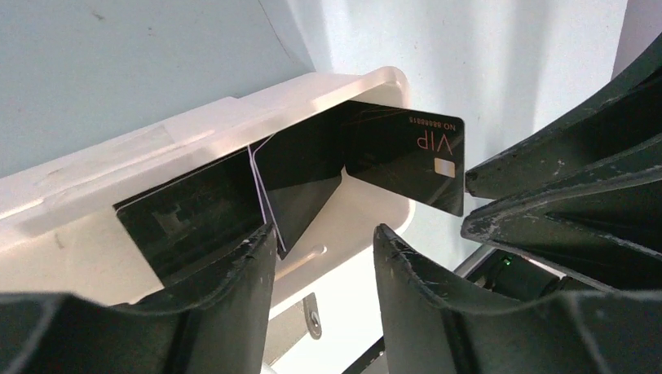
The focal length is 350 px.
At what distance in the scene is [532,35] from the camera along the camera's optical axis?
0.324 metres

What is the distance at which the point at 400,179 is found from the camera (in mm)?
189

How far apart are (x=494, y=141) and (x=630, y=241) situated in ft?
0.759

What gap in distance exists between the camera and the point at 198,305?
6.7 cm

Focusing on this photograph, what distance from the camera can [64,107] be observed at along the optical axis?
5.72 inches

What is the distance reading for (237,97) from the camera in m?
0.186

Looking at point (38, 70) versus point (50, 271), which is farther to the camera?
point (50, 271)

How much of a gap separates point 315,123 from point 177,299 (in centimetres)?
12.2

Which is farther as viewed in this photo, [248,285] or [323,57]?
[323,57]

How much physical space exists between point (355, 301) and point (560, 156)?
0.211 metres

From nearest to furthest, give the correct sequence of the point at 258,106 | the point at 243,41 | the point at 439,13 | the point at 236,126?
the point at 236,126
the point at 258,106
the point at 243,41
the point at 439,13

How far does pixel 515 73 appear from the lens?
0.330m

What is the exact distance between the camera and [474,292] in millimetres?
77

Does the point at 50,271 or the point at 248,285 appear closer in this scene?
the point at 248,285

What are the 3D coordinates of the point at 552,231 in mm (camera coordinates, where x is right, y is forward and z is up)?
(92, 146, -18)

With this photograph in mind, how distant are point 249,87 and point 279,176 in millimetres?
62

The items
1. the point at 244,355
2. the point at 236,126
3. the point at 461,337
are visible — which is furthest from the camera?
the point at 236,126

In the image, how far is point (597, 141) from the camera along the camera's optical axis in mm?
155

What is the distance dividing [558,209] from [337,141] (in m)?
0.112

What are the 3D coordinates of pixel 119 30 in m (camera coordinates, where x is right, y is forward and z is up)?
(-0.090, 0.147, 0.066)

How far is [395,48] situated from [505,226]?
0.143 m

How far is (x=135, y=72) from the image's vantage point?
0.511 ft

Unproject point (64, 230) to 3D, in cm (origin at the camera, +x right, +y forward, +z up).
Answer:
(-12.2, 15.8, -2.0)
